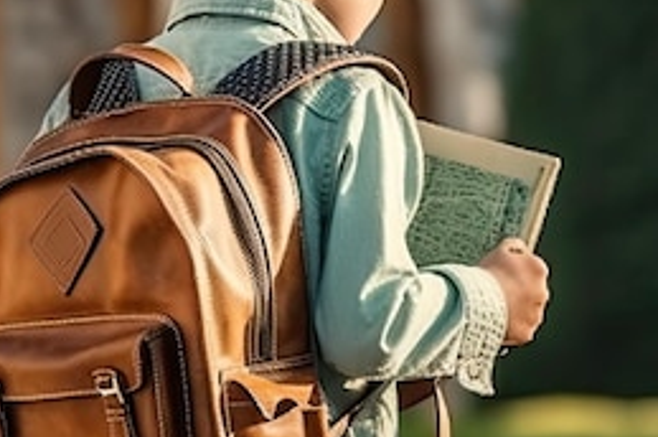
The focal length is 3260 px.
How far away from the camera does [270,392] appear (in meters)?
3.21

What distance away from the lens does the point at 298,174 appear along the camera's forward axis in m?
3.28

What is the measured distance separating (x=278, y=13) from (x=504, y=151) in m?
0.28

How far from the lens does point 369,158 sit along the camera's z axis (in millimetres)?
3282

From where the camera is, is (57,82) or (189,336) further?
(57,82)

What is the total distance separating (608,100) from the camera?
23567 mm

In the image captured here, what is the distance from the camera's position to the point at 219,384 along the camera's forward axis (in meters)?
3.17

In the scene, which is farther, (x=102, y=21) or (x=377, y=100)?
(x=102, y=21)

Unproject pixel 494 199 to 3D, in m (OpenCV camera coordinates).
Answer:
(0.18, -0.02, 3.49)

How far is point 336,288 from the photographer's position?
3242mm

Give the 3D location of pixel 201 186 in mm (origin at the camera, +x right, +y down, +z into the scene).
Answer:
(-123, -31, 3187)

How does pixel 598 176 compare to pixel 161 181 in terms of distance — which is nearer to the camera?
pixel 161 181

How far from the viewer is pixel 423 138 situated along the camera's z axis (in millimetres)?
3519

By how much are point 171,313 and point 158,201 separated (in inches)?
4.3

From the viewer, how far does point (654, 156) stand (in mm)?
23362

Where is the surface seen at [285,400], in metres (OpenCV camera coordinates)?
(-0.04, 0.18, 3.22)

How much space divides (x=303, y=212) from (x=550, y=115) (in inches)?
811

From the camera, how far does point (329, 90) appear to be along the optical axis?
10.9ft

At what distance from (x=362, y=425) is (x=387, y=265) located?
228 millimetres

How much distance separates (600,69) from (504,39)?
10.3 ft

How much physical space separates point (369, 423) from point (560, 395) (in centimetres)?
1986
